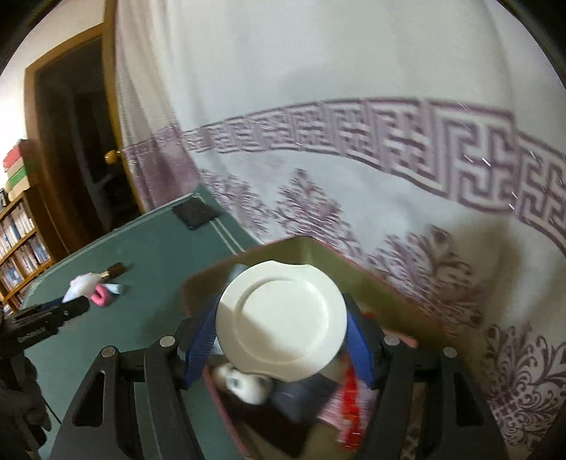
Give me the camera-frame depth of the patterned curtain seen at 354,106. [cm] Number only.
12.5

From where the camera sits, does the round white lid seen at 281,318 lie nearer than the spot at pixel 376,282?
Yes

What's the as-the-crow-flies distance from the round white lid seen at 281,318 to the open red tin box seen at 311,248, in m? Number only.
0.198

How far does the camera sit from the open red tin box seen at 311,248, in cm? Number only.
29.0

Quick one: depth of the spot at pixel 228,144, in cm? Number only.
27.8

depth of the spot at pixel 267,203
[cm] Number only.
30.6

